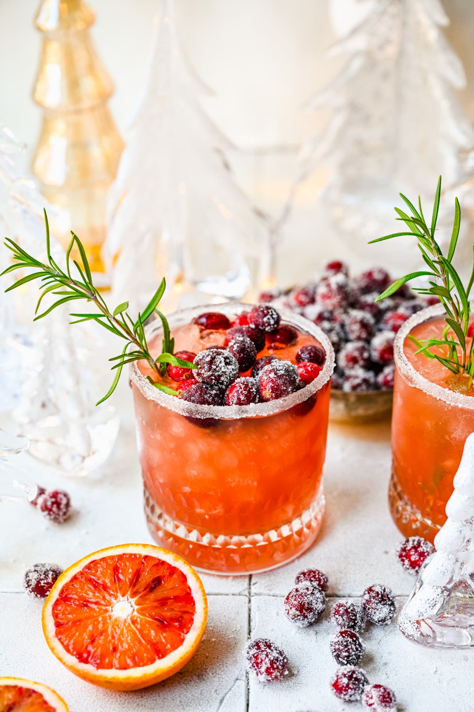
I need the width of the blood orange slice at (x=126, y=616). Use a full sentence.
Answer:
The blood orange slice at (x=126, y=616) has a width of 6.4 centimetres.
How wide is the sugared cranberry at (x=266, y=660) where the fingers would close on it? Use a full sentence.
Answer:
The sugared cranberry at (x=266, y=660) measures 1.4 centimetres across.
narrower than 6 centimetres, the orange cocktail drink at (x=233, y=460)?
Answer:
No.
